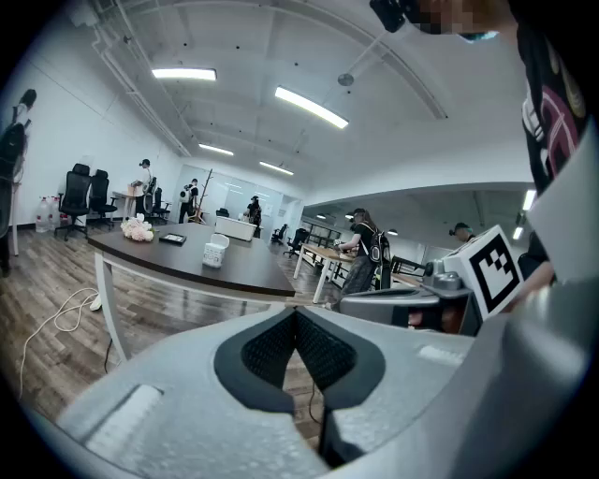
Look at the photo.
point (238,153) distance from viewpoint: 4.9 m
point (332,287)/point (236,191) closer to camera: Point (332,287)
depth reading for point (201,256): 0.5 m
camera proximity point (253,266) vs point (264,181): Point (253,266)
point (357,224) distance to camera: 1.7 m
